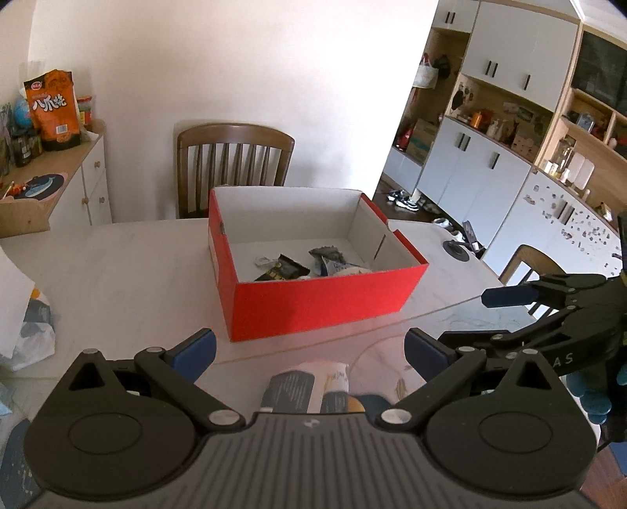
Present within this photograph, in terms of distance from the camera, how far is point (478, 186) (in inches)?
81.67

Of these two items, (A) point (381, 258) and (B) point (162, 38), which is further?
(B) point (162, 38)

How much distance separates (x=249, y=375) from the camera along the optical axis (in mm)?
324

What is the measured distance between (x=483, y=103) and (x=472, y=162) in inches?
26.32

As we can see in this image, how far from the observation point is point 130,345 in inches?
11.81

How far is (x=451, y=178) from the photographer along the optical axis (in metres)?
2.248

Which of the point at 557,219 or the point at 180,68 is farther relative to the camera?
the point at 557,219

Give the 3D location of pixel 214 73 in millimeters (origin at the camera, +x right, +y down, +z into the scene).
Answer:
(-345, -647, 809)

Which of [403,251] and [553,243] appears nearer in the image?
[403,251]

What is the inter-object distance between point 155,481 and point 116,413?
0.080 feet

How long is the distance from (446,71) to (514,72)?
0.667 meters

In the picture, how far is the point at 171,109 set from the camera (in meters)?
0.839

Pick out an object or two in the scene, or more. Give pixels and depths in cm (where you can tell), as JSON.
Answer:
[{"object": "wooden chair", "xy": [235, 165], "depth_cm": 104.1}, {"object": "packet", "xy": [310, 386]}, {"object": "table", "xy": [118, 282], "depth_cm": 36.3}]

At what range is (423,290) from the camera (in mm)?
531

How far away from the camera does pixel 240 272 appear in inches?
17.71

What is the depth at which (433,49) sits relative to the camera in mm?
1989

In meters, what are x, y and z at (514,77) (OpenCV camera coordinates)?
(1.605, -1.484, 1.584)

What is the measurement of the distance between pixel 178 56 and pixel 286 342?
965mm
